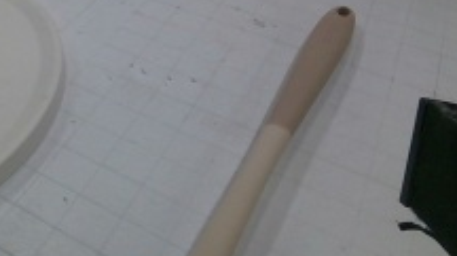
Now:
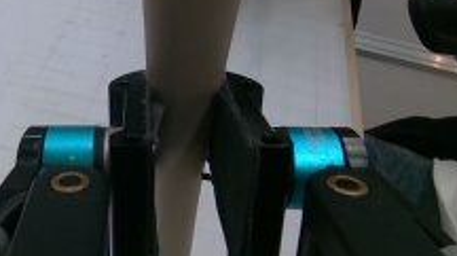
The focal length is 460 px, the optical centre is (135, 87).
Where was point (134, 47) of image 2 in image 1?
out of view
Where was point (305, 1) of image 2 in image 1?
out of view
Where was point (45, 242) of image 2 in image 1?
on the gripper
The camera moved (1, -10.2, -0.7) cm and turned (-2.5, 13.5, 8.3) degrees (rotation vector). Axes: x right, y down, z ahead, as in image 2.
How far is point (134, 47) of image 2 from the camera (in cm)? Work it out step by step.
Same point in image 1: out of view, so can't triangulate
Depth by eye ~ 40.0 cm
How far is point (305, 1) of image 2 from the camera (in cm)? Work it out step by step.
Same point in image 1: out of view, so can't triangulate
Depth by eye ~ 46.4 cm
